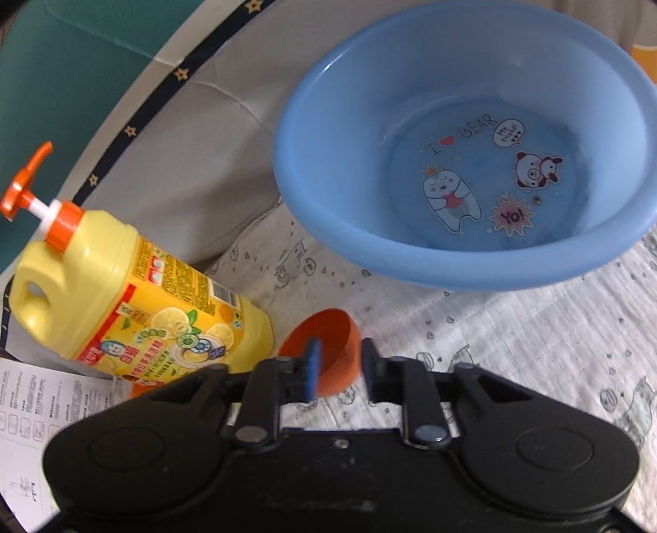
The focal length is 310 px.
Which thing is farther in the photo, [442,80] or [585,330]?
[442,80]

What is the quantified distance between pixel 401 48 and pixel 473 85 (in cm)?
8.3

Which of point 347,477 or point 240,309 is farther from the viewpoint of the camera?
point 240,309

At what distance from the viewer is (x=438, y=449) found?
0.051 m

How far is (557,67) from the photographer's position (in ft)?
0.521

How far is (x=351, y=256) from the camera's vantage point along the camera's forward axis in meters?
0.142

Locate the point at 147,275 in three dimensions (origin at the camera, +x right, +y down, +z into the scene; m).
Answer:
(-0.128, 0.003, 0.174)

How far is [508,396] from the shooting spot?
0.069 meters

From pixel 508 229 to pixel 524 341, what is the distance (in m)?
0.083

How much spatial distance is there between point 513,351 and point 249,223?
0.276 meters

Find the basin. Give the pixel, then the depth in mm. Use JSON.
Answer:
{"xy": [464, 164], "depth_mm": 236}

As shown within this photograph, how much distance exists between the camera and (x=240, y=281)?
296 mm

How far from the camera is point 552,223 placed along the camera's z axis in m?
0.183

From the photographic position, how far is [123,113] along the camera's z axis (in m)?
0.216

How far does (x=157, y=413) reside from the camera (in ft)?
0.185

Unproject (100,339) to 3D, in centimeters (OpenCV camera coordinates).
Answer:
(-17.8, 5.1, 17.2)

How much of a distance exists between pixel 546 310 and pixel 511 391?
0.419ft

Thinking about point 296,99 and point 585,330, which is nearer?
point 585,330
